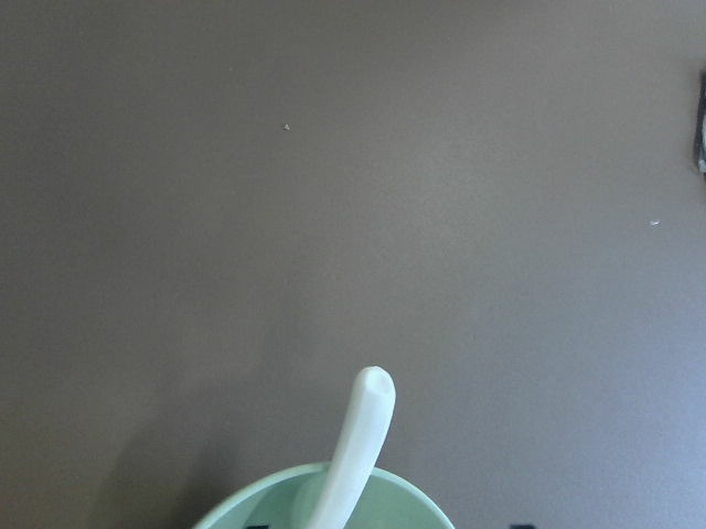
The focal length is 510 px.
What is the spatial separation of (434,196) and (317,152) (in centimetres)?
7.4

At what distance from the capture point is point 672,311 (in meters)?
0.362

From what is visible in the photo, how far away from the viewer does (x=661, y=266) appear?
36.8 centimetres

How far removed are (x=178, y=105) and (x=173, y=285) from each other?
9.2cm

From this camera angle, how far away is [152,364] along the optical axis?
0.226 m

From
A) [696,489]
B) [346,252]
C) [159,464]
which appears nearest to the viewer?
[159,464]

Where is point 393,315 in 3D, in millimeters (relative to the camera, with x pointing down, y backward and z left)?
(26, -276, -21)

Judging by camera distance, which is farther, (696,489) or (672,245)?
(672,245)

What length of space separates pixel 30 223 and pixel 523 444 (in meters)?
0.272

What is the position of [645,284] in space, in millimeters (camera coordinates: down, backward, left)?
(12, -357, -204)

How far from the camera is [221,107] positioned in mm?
265

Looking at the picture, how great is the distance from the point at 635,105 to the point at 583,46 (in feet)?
0.204

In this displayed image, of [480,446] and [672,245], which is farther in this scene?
[672,245]

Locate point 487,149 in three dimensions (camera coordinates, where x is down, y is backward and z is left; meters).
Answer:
(-0.076, -0.328, -0.085)

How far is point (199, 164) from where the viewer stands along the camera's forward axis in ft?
0.834

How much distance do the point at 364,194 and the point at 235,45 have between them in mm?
106

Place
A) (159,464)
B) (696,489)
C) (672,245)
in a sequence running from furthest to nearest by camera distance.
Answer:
1. (672,245)
2. (696,489)
3. (159,464)

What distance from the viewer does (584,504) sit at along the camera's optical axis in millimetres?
296

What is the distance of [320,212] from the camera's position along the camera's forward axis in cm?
27.3

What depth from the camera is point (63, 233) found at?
22.4 centimetres

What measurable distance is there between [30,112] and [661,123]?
0.430 metres

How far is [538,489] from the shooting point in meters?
0.286

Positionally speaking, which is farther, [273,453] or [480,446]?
[480,446]
